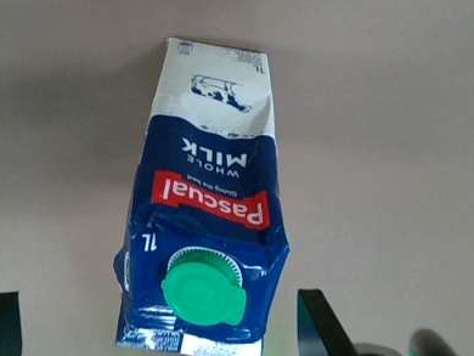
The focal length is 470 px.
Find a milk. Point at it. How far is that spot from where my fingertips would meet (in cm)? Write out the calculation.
Where the fingertips would meet: pixel (158, 298), depth ≈ 16.4 cm
Milk: pixel (207, 222), depth ≈ 20.3 cm
Forward = object depth - fingertip depth = 20.3 - 16.4 = 3.9 cm
Right of the fingertips ≈ 1.8 cm
Down from the fingertips ≈ -1.8 cm
Distance = √(forward² + right² + down²) = √(3.9² + 1.8² + (-1.8)²) = 4.7 cm
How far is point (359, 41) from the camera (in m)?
0.349
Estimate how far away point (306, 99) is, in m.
0.374
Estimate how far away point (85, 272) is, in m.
0.484
